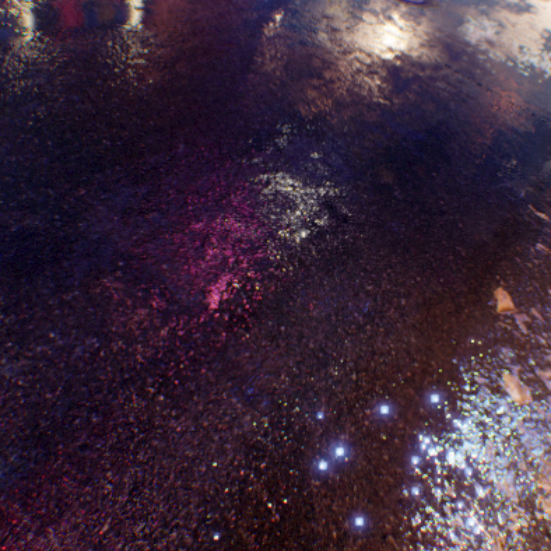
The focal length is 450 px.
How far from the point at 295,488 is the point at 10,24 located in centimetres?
347

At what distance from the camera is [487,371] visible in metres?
2.20

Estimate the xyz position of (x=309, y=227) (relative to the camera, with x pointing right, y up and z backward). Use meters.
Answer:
(0.21, 0.29, -2.58)

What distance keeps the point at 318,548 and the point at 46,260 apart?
5.10 ft

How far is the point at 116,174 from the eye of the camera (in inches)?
98.4

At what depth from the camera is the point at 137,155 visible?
104 inches

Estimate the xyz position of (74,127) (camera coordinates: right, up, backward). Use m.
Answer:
(-1.12, 0.86, -2.66)

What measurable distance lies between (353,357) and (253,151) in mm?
1537

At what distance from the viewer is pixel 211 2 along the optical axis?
4368 mm

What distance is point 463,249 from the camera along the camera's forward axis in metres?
2.77

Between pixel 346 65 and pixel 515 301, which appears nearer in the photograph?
pixel 515 301

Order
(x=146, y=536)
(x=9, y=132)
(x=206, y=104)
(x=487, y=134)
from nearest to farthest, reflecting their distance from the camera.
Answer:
(x=146, y=536) → (x=9, y=132) → (x=206, y=104) → (x=487, y=134)

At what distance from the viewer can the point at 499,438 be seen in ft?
6.50

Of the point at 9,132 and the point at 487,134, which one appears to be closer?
the point at 9,132

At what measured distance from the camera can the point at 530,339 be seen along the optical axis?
2.41 metres

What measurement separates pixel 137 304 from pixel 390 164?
2108mm

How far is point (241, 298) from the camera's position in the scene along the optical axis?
216cm

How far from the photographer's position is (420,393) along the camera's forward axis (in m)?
2.04

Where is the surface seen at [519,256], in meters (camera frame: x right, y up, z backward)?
(1.68, 0.13, -2.87)

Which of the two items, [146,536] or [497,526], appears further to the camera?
[497,526]

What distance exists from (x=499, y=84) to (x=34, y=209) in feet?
17.2

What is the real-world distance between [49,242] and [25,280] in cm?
22

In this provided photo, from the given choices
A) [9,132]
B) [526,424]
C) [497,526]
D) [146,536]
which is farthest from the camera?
[9,132]
